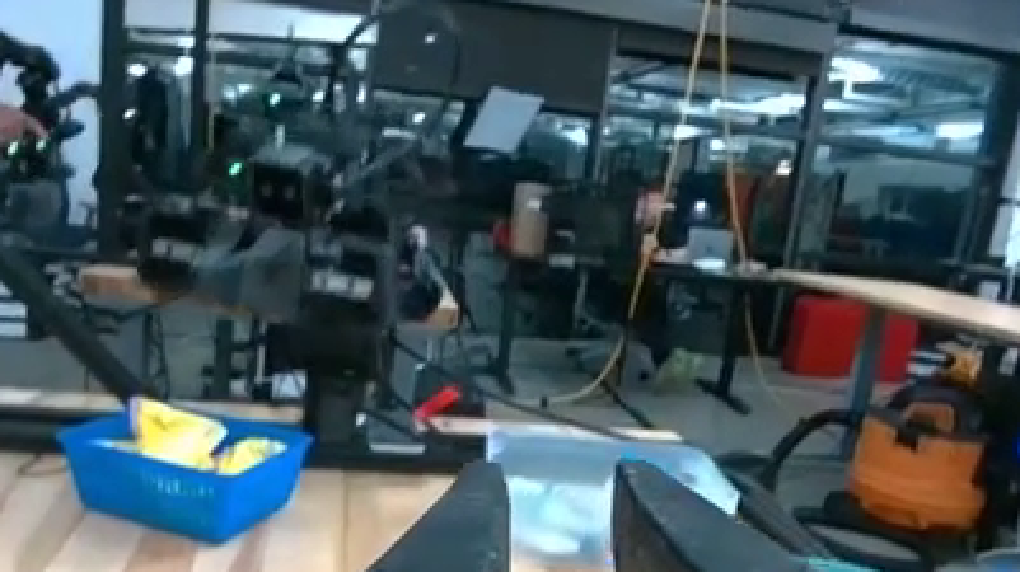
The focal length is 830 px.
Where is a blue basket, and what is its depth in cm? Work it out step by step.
Position in the image: (207, 507)
Opposite edges: (71, 476), (295, 482)
Size in the image = sqrt((295 - 71)**2 + (482 - 476)**2) = 224 px
True size ~ 15.8 cm
Distance = focal length * true size / size in the image = 830 * 15.8 / 224 = 58.5 cm
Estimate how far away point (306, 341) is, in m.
0.723
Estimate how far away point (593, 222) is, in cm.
408.8
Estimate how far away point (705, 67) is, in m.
4.803
